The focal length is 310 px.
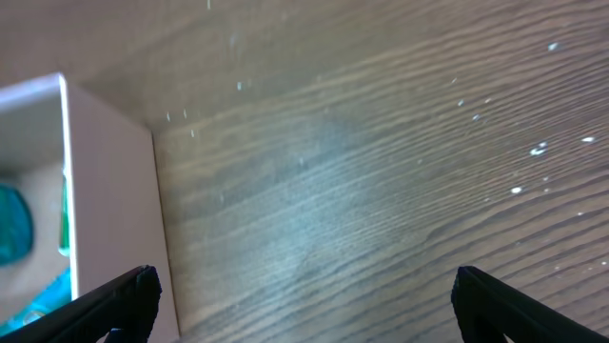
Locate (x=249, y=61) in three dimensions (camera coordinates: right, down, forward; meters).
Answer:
(-0.052, -0.110, 0.311)

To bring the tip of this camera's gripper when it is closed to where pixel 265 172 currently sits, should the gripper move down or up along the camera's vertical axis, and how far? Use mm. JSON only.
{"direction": "up", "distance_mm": 33}

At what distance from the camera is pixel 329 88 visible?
0.960ft

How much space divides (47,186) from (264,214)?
0.718ft

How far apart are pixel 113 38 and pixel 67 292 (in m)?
0.261

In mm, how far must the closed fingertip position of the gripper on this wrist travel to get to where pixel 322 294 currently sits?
165

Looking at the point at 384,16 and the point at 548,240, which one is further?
the point at 384,16

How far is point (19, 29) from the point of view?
358mm

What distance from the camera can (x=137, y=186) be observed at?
250 millimetres

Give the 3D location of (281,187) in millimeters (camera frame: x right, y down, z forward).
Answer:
(-18, 15, 273)

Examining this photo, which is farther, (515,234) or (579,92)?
(579,92)

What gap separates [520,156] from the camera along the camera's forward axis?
0.256 metres

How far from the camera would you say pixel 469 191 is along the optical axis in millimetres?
253

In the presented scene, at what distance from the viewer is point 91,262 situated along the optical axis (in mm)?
178

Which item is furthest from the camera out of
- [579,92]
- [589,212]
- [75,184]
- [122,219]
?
[579,92]

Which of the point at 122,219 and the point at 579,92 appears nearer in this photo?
the point at 122,219

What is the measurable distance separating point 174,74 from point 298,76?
0.129 m

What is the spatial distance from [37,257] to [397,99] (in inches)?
14.15

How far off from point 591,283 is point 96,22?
0.527m

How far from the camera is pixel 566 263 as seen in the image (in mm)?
231

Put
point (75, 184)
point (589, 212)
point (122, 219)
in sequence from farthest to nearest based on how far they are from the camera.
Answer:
point (589, 212) → point (122, 219) → point (75, 184)

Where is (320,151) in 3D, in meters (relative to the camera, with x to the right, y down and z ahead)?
(0.016, -0.017, 0.277)

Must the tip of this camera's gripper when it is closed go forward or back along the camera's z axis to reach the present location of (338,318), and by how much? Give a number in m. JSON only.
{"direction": "forward", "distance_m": 0.145}

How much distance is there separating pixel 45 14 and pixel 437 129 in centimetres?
45.4

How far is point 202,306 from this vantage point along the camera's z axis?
0.834 feet

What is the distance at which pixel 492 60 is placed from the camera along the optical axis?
0.281m

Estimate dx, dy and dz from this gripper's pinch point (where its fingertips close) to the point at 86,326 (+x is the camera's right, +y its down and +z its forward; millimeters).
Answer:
(-46, -2, -29)
